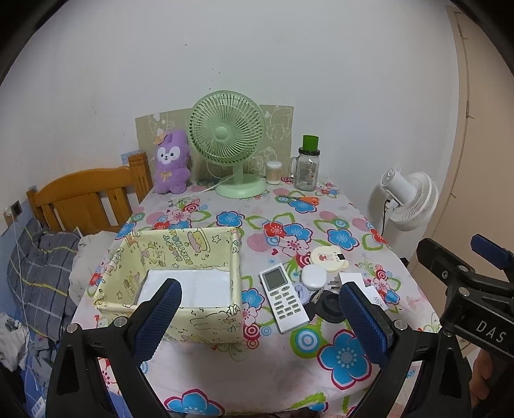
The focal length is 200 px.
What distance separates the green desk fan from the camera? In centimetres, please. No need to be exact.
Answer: 47 centimetres
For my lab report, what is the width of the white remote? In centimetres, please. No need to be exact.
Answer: 4 centimetres
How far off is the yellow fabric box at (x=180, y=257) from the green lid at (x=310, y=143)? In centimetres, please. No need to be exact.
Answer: 50 centimetres
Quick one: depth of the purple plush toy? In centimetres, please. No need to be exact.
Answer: 59 centimetres
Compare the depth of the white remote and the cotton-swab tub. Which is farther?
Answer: the cotton-swab tub
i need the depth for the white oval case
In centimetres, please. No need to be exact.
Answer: 33 centimetres
